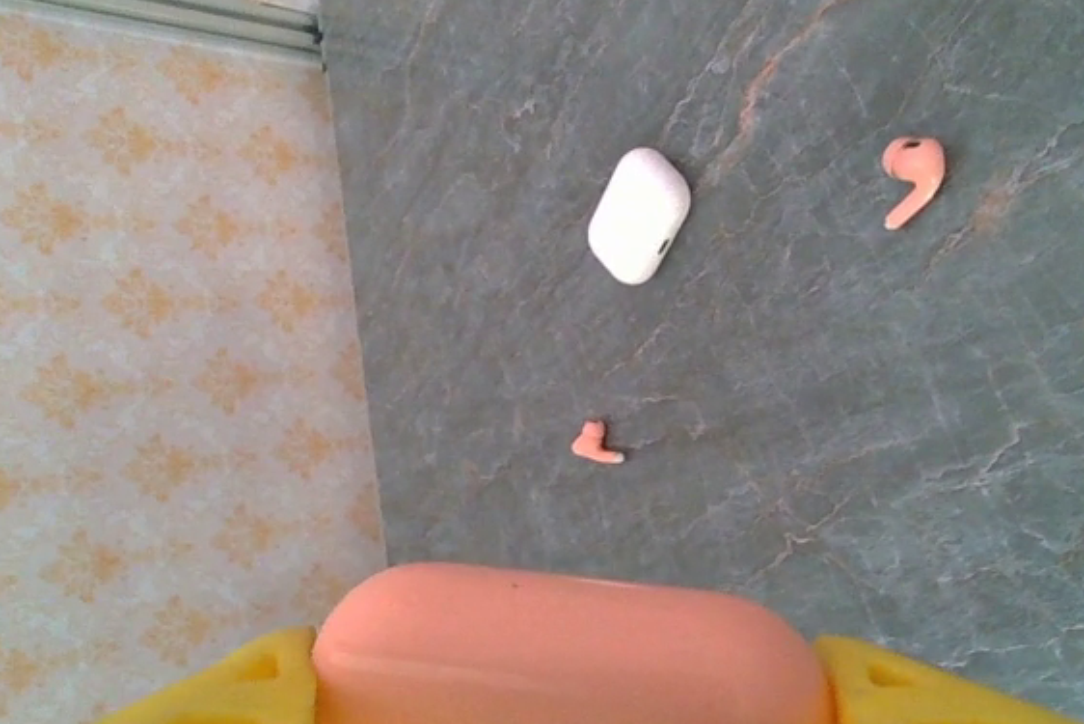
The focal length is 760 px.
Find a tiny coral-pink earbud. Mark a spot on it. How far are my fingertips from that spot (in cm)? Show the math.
Where the fingertips would meet: pixel (591, 679), depth ≈ 9.3 cm
Tiny coral-pink earbud: pixel (913, 159), depth ≈ 25.2 cm
Ahead = object depth - fingertip depth = 25.2 - 9.3 = 15.9 cm
Right of the fingertips ≈ 10.9 cm
Down from the fingertips ≈ -11.4 cm
Distance = √(ahead² + right² + down²) = √(15.9² + 10.9² + (-11.4)²) = 22.4 cm
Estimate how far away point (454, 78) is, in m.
0.499
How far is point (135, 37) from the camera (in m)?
0.659
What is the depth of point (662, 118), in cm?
35.5
